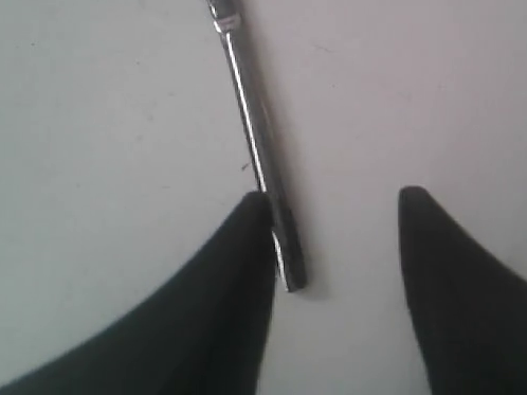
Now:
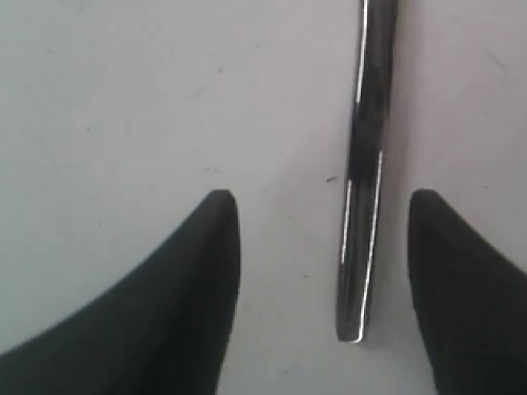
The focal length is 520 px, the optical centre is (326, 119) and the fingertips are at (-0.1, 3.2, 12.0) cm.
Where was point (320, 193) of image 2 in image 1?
[239, 179]
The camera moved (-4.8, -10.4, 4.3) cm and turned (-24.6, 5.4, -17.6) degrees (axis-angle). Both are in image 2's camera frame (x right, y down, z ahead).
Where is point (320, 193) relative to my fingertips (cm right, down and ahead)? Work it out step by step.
In image 1: (239, 179)
Lens distortion: small
Corrected for the turn = (239, 179) rotated by (24.6, -5.4, 17.6) degrees = (202, -88)
Disparity in y = -88 - 193 = -281 px
Pixels from centre = -88 - 119 = -207 px
Depth = (focal length · move down - pixels from centre · move ahead) / disparity = (520 · (-10.4) - (-207) · 4.3) / (-281) = (-5408 - (-890.1)) / (-281) = -4517.9 / (-281) = 16.1 cm
Right of the camera = (x - centre x) · depth / focal length = (320 - 326) · 16.1 / 520 = -0.2 cm
Down from the camera = (y - centre y) · depth / focal length = (193 - 119) · 16.1 / 520 = 2.3 cm
From the fingertips = (right, down, depth) - fingertips = (-0.2, 2.3, 16.1) - (-0.1, 3.2, 12.0) = (-0.1, -0.9, 4.1) cm
Would the fingertips close on that exact spot? no
